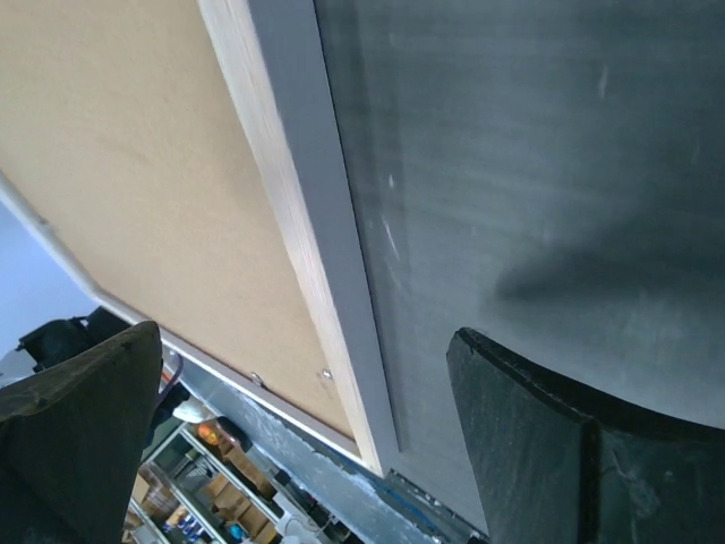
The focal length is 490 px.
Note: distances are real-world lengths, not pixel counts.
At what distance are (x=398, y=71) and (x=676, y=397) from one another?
10.4cm

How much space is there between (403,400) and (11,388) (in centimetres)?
19.5

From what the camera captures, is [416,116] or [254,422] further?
[254,422]

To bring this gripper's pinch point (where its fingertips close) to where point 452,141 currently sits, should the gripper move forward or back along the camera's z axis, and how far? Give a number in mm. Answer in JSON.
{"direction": "back", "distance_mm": 33}

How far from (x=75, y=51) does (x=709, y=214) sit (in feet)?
0.66

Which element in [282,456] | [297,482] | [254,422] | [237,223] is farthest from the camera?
[297,482]

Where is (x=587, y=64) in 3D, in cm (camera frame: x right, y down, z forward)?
(3.7, -3.5, 8.5)

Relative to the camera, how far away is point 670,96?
3.21 inches

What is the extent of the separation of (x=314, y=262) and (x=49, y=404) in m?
0.09

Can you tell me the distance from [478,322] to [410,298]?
26 mm

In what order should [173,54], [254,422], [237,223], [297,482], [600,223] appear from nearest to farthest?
[600,223] → [173,54] → [237,223] → [254,422] → [297,482]

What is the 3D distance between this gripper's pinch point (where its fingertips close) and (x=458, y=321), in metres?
0.05

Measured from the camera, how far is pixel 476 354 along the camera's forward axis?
0.13 m

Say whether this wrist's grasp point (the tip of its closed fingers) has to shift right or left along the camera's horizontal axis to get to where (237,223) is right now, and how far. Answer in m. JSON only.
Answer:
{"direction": "left", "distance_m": 0.032}

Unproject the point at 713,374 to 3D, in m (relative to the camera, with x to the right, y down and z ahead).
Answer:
(0.078, 0.023, 0.116)

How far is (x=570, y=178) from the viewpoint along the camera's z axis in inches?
4.05

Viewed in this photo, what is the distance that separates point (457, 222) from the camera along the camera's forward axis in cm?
13.4

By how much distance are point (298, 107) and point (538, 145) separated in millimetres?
55

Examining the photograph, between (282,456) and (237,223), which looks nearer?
(237,223)

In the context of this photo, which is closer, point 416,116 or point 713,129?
point 713,129

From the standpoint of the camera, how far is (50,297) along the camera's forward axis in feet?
2.79

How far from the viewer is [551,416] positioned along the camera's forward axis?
0.09 meters

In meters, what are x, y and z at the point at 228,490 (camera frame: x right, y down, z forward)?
(-1.157, 1.882, 4.093)

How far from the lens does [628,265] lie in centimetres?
10.9

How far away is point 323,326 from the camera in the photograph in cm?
19.3

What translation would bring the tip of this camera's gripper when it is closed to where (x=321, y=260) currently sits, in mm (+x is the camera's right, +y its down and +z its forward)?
(5, -24, 4)

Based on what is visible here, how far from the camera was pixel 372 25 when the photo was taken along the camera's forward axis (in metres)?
0.10
